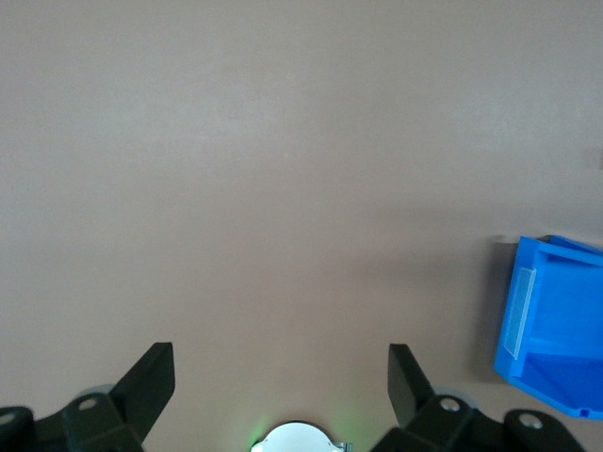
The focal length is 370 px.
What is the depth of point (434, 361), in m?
0.673
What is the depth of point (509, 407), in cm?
67.9
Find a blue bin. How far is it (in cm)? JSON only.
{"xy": [549, 353], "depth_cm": 64.6}
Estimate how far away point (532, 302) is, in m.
0.571
